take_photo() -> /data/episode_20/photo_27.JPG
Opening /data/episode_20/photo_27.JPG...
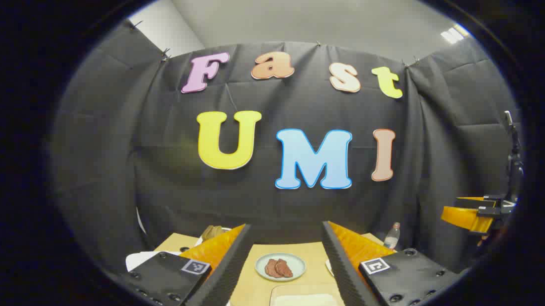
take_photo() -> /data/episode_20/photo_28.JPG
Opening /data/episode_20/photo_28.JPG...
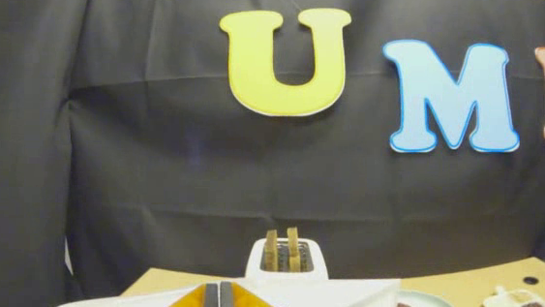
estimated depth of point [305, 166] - 76.6 cm
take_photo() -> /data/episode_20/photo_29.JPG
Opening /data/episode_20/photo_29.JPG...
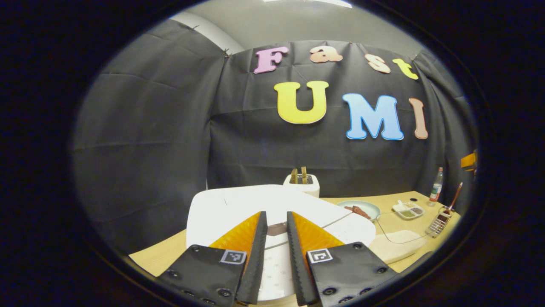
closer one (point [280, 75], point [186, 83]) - point [186, 83]
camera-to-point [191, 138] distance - 75.2 cm
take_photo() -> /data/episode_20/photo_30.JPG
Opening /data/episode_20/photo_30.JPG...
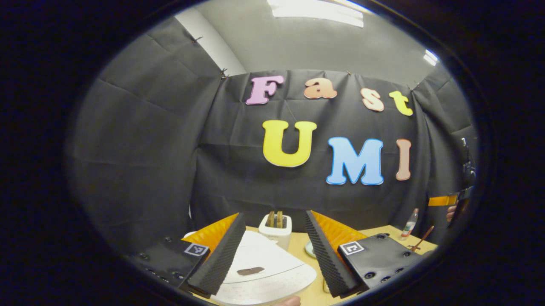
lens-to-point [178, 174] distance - 72.8 cm
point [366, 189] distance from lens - 67.5 cm
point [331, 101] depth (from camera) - 85.2 cm
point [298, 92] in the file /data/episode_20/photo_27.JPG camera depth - 79.7 cm
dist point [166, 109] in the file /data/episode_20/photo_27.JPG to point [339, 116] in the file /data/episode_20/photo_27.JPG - 102.6 cm
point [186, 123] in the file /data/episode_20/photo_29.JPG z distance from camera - 71.4 cm
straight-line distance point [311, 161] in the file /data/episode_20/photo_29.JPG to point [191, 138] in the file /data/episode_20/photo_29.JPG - 75.6 cm
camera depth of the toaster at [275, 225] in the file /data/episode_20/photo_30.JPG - 52.3 cm
